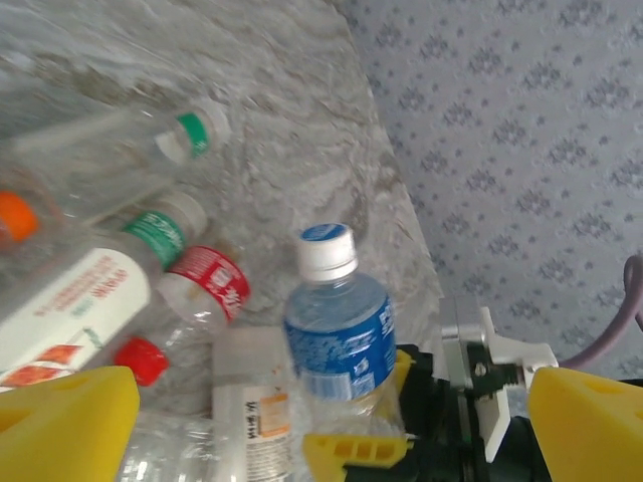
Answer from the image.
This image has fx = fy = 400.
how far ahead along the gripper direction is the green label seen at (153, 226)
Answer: 17.3cm
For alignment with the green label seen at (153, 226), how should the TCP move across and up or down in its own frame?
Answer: left: 12.0cm, down: 3.3cm
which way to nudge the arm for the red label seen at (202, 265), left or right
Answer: left
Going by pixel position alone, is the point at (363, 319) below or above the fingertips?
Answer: above
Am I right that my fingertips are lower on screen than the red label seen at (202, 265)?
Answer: yes
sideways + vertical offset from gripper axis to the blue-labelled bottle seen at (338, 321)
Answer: right: 0.4cm, down: 5.3cm
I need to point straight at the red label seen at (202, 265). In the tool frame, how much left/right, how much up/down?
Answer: left: 9.1cm, down: 6.3cm
